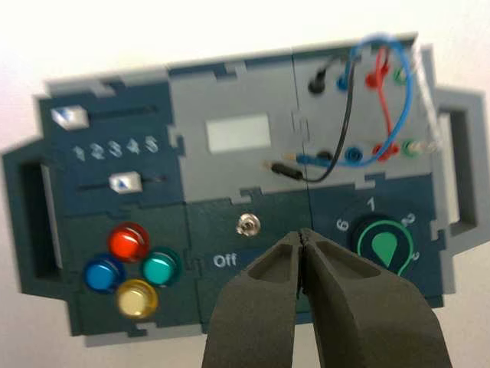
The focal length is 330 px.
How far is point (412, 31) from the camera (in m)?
0.332
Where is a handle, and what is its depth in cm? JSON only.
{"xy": [39, 271], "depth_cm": 26.6}
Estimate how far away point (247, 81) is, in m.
0.253
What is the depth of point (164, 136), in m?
0.256
